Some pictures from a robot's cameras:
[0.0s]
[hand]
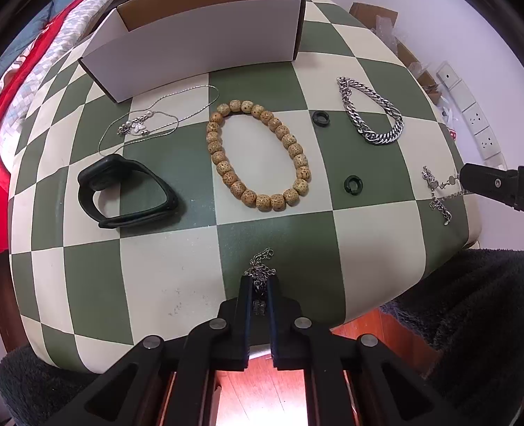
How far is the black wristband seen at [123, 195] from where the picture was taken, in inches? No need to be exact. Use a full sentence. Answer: The range from the camera to the black wristband seen at [123, 195] is 5 inches.
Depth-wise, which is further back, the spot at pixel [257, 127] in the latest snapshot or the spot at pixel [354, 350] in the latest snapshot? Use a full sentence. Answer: Of the spot at pixel [257, 127] in the latest snapshot and the spot at pixel [354, 350] in the latest snapshot, the one farther from the camera is the spot at pixel [257, 127] in the latest snapshot.
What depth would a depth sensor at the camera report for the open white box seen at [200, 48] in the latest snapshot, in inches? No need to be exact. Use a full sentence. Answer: The range from the camera to the open white box seen at [200, 48] in the latest snapshot is 5 inches.
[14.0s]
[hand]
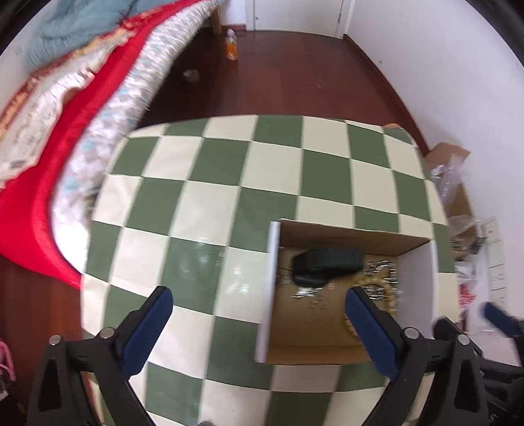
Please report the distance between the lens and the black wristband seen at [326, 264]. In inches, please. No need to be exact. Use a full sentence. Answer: By my estimate, the black wristband seen at [326, 264] is 7 inches from the camera.
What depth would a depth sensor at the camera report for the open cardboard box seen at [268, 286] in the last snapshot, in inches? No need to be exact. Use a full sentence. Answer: The camera is separated from the open cardboard box seen at [268, 286] in the last snapshot by 6 inches.
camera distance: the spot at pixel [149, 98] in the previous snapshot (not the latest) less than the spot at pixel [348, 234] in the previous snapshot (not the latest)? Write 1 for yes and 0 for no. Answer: 0
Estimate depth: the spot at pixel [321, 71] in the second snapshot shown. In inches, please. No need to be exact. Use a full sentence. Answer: The spot at pixel [321, 71] in the second snapshot shown lies at roughly 44 inches from the camera.
